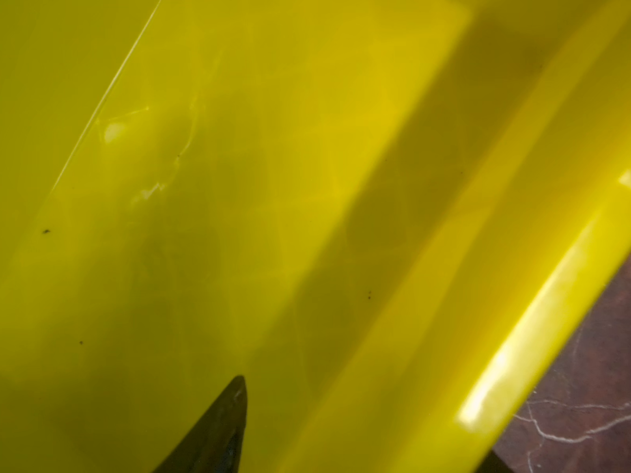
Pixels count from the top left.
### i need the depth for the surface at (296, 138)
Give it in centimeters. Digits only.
15.4

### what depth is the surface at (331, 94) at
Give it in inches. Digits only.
5.9

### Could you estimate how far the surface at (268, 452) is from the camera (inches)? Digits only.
6.1

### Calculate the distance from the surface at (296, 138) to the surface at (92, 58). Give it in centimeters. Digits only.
13.6

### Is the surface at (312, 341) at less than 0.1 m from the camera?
No

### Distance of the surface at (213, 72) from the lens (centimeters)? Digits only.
16.4

